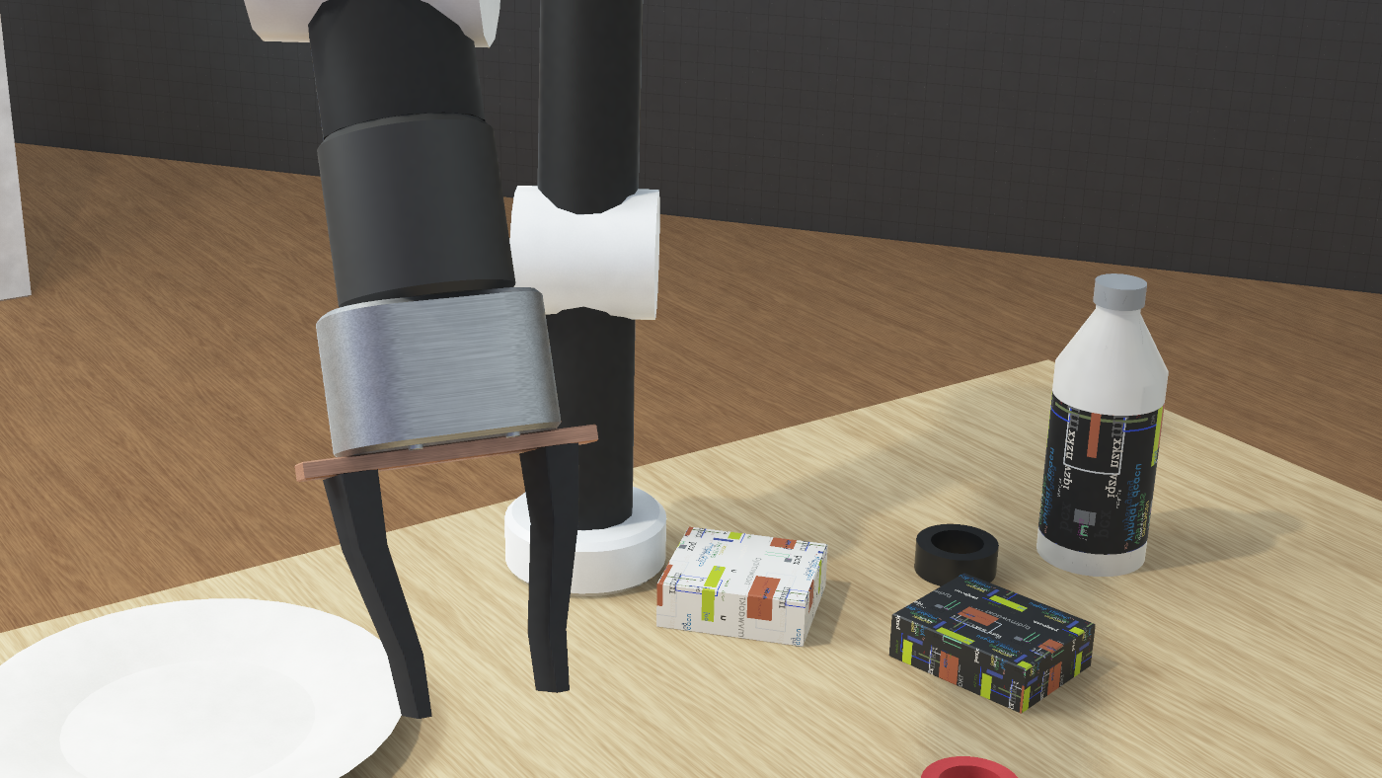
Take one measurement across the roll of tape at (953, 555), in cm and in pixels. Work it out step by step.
Actual size ≈ 4.8 cm
Endpoints: (915, 555), (997, 555)
Size in the image = 997 - 915 = 82 px
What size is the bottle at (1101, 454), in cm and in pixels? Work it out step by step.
Actual size ≈ 18.3 cm
Endpoints: (1089, 574), (1121, 274)
Size in the image = √((1121 - 1089)² + (574 - 274)²) = 302 px
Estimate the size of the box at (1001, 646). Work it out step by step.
Actual size ≈ 9.9 cm
Endpoints: (903, 608), (1075, 675)
Size in the image = √((1075 - 903)² + (675 - 608)²) = 185 px
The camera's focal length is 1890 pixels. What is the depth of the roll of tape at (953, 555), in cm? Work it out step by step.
Distance from the camera = focal length · actual size / size in the image = 1890 · 4.8 / 82 = 110.6 cm
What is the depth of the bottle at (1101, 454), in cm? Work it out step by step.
Distance from the camera = focal length · actual size / size in the image = 1890 · 18.3 / 302 = 114.5 cm
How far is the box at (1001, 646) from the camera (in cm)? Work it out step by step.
Distance from the camera = focal length · actual size / size in the image = 1890 · 9.9 / 185 = 101.1 cm
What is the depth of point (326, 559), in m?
1.144
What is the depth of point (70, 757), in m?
0.931
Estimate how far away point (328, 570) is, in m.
1.131
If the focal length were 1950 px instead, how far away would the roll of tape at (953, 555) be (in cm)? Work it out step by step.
Distance from the camera = focal length · actual size / size in the image = 1950 · 4.8 / 82 = 114.1 cm
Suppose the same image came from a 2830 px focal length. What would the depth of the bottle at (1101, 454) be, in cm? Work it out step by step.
Distance from the camera = focal length · actual size / size in the image = 2830 · 18.3 / 302 = 171.5 cm
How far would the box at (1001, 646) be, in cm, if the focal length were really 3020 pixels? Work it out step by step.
Distance from the camera = focal length · actual size / size in the image = 3020 · 9.9 / 185 = 161.6 cm
